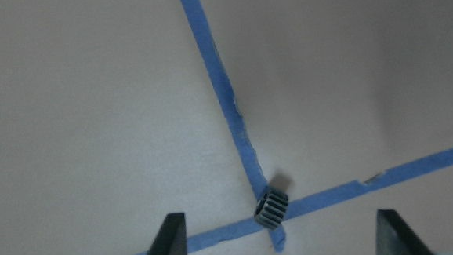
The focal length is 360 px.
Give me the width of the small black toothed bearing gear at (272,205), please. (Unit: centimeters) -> Something like 1.7 cm.
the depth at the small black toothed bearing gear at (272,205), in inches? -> Maybe 8.2 in.
